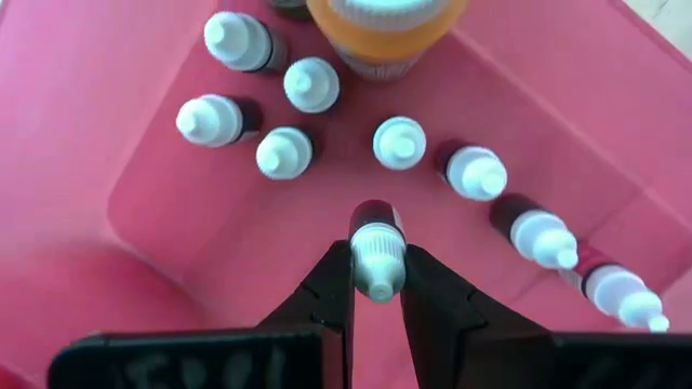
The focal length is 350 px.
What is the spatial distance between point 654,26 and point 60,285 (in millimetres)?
259

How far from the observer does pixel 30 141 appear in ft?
0.539

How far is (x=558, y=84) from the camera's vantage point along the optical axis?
141 mm

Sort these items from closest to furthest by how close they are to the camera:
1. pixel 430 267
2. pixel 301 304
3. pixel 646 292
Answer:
pixel 301 304 < pixel 430 267 < pixel 646 292

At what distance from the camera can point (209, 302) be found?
0.587 feet

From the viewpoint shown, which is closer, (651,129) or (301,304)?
(301,304)

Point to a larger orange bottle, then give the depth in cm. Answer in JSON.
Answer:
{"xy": [385, 31], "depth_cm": 6.4}

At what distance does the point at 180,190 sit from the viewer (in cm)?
16.4

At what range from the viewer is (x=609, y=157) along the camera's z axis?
0.146m

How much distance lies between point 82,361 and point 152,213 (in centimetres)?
15.1

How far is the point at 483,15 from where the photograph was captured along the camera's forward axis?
0.449 feet

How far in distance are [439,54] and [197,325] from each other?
16.6 centimetres

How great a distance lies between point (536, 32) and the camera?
0.137 metres

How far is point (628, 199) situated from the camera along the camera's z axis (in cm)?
14.9

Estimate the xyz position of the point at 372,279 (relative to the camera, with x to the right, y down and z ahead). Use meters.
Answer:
(0.006, 0.021, 0.089)

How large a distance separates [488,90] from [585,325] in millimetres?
122

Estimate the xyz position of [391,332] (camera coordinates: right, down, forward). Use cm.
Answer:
(2.2, 6.7, 17.5)

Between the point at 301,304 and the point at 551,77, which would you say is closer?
the point at 301,304
